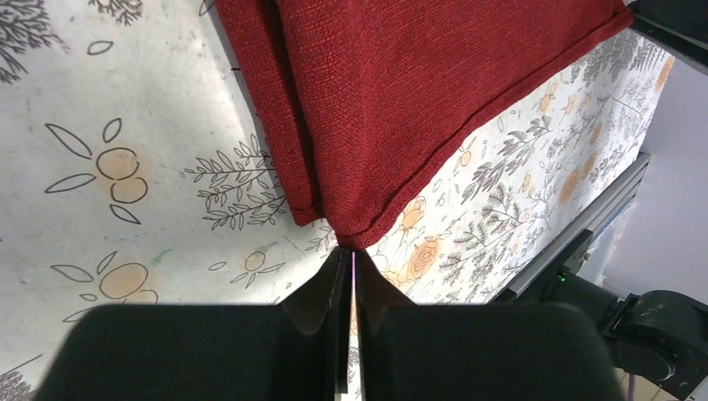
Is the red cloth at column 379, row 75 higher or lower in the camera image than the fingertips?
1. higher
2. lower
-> 1. higher
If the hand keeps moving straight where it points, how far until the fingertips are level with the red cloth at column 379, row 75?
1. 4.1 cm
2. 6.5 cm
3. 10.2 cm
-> 1. 4.1 cm
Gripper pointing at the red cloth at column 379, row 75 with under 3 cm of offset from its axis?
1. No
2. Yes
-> 1. No
